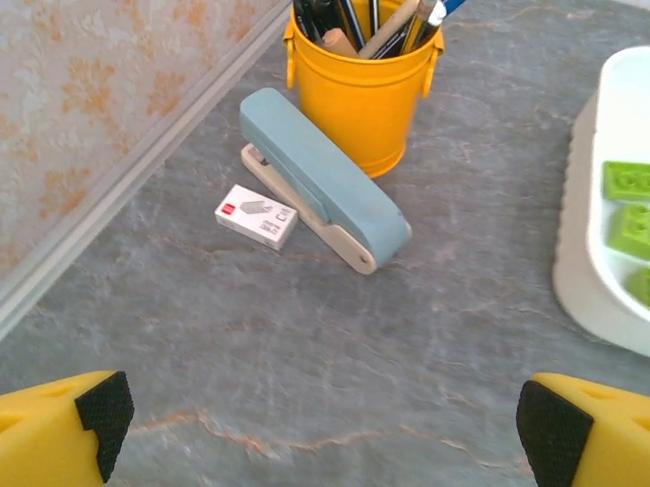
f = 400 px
distance from camera to the lime green lego at (626,180) = 319 millimeters
the white container at (581,259) distance along gripper axis = 146 millimeters
the white container at (581,259) offset left or right = 156 millimeters to the right
